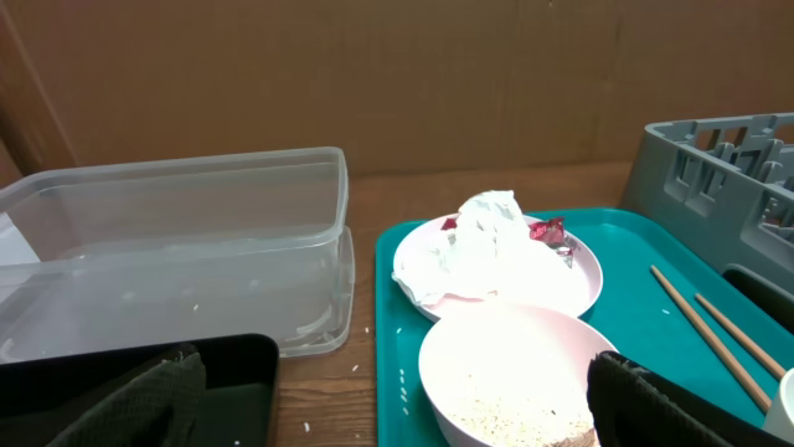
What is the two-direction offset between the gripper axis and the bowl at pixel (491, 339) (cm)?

To center the bowl at pixel (491, 339) on the tool axis, the gripper moves 6.6 centimeters right and 12.5 centimeters down.

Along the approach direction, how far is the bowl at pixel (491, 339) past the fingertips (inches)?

The along-axis distance from the fingertips to the bowl at pixel (491, 339) works out to 5.9 inches.

